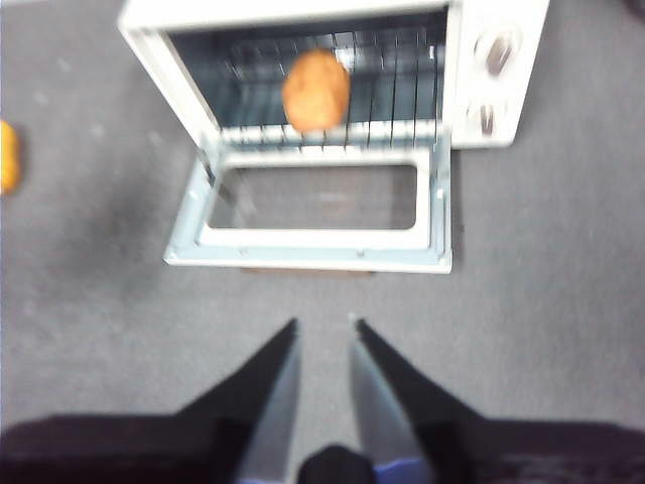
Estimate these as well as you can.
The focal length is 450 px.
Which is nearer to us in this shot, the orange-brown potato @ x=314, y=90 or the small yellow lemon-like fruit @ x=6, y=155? The orange-brown potato.
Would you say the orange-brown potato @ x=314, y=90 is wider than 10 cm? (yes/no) No.
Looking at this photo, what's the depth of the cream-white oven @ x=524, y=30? Approximately 36.9 cm.
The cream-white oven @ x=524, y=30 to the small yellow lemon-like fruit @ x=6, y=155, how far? Approximately 64.4 cm.
